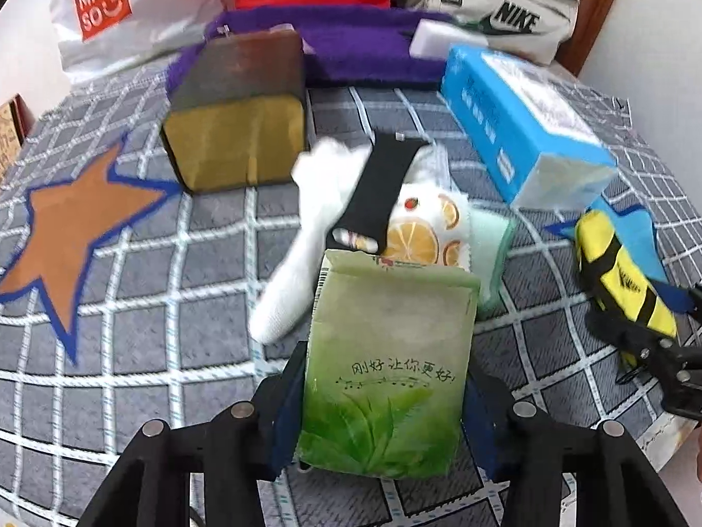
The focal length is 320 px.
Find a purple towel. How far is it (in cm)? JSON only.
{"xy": [360, 43], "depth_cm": 31.2}
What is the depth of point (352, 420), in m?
0.091
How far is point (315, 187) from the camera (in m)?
0.146
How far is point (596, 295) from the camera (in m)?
0.148
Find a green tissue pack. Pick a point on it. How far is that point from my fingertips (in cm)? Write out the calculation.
Where the fingertips would meet: at (382, 352), depth: about 13.1 cm
Green tissue pack: at (391, 328), depth: about 9.4 cm
Forward = object depth - fingertip depth = 9.4 - 13.1 = -3.7 cm
Right of the fingertips: about 0.3 cm
Down from the fingertips: about -1.7 cm
Total distance = sqrt(forward^2 + right^2 + down^2) = sqrt((-3.7)^2 + 0.3^2 + (-1.7)^2) = 4.1 cm
